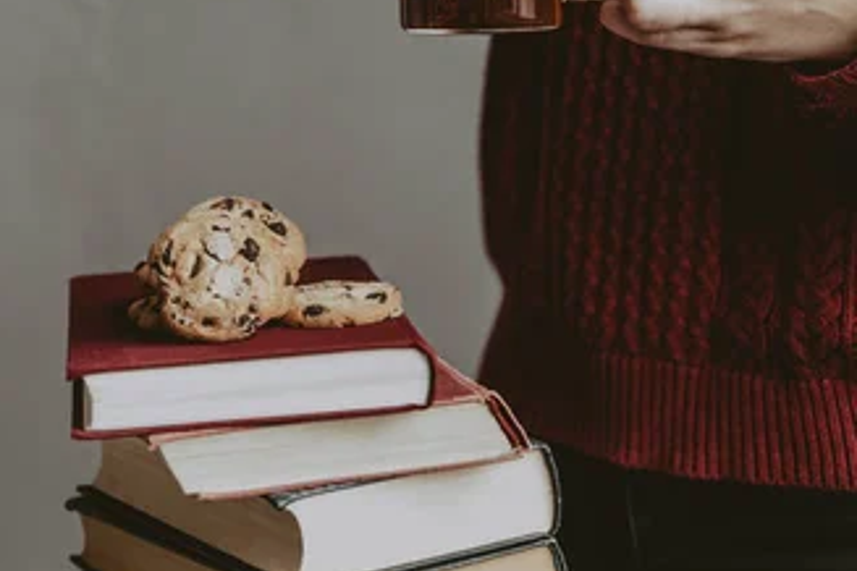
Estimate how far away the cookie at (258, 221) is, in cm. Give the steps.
Edge pixels: (194, 206), (301, 272)
Physical span ≈ 6.8 cm
Span in the image = sqrt((301 - 194)^2 + (272 - 206)^2) = 126 px
Focal length ≈ 1870 px
Distance = focal length * physical span / span in the image = 1870 * 6.8 / 126 = 100.9 cm
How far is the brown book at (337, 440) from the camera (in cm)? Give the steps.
Edge pixels: (182, 492), (505, 416)
Physical span ≈ 16.3 cm
Span in the image = sqrt((505 - 182)^2 + (492 - 416)^2) = 332 px
Distance = focal length * physical span / span in the image = 1870 * 16.3 / 332 = 91.8 cm
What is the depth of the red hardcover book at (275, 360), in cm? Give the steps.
Edge pixels: (65, 372), (422, 339)
Physical span ≈ 17.5 cm
Span in the image = sqrt((422 - 65)^2 + (372 - 339)^2) = 359 px
Distance = focal length * physical span / span in the image = 1870 * 17.5 / 359 = 91.2 cm
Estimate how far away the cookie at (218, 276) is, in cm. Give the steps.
Edge pixels: (138, 268), (302, 268)
Physical span ≈ 8.5 cm
Span in the image = 302 - 138 = 164 px
Distance = focal length * physical span / span in the image = 1870 * 8.5 / 164 = 96.9 cm
